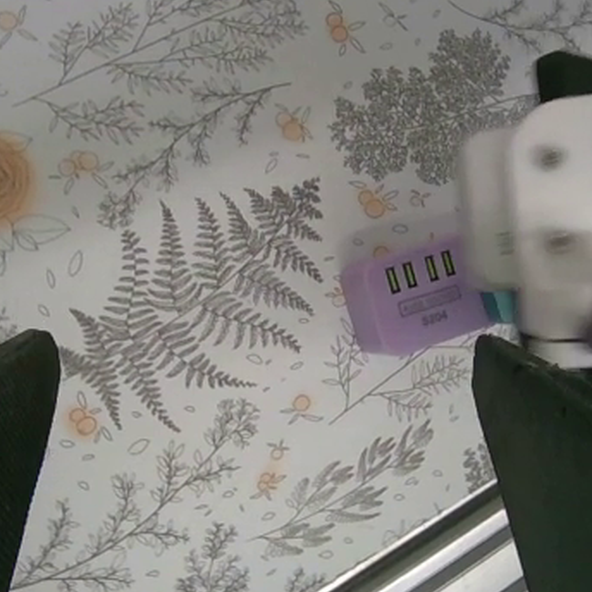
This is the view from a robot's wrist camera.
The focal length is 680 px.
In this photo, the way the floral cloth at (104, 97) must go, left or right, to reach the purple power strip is right.
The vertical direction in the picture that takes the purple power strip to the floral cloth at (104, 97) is up.
